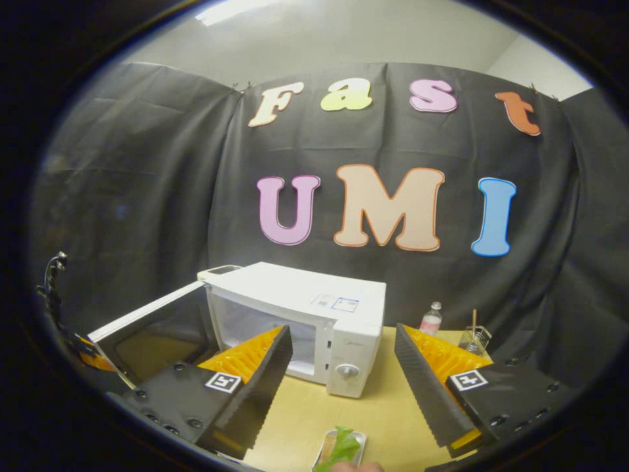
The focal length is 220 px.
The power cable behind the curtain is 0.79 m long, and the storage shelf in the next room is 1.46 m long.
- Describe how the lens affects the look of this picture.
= The view is a wide fisheye one, with dark, curved edges around the picture.
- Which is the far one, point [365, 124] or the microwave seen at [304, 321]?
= point [365, 124]
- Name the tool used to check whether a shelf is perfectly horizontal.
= A spirit level
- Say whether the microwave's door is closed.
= No, it isn't
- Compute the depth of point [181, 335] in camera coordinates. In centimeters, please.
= 33.9
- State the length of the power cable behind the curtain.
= The power cable behind the curtain is 0.79 m long.
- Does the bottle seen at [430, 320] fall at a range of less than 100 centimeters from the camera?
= yes
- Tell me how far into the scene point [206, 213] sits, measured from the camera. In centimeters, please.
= 93.9
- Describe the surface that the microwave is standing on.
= A light, wood-coloured tabletop
